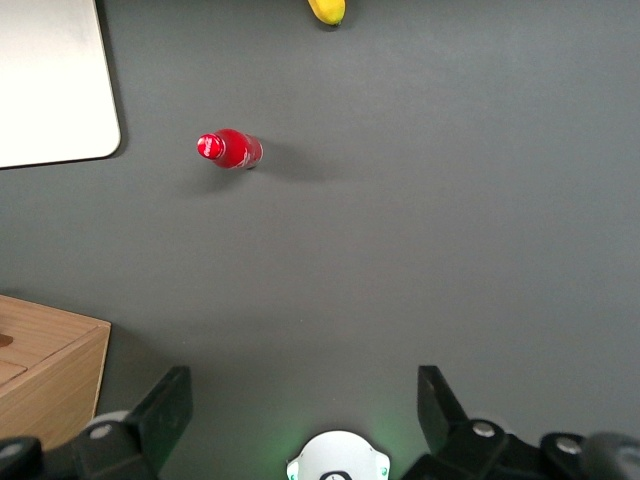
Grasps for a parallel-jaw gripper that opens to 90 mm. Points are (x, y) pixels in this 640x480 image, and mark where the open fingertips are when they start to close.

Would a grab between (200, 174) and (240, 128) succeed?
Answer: Yes

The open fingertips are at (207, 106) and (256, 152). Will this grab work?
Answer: No

